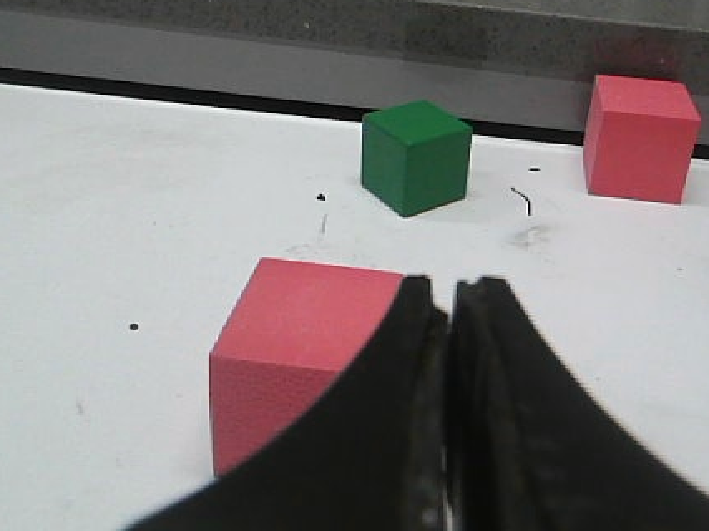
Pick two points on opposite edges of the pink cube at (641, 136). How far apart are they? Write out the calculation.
Actual size ~ 7.9 cm
Endpoints: (635, 199), (647, 80)
Size in pixels = sqrt((647 - 635)**2 + (199 - 80)**2) = 120 px
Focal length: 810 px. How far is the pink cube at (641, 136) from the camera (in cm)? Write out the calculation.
Distance = focal length * actual size / size in pixels = 810 * 7.9 / 120 = 53.3 cm
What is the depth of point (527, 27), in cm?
54.9
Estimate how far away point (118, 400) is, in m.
0.332
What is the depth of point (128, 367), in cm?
34.9
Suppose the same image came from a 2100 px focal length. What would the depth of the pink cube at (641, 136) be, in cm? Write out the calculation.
Distance = focal length * actual size / size in pixels = 2100 * 7.9 / 120 = 138.2 cm
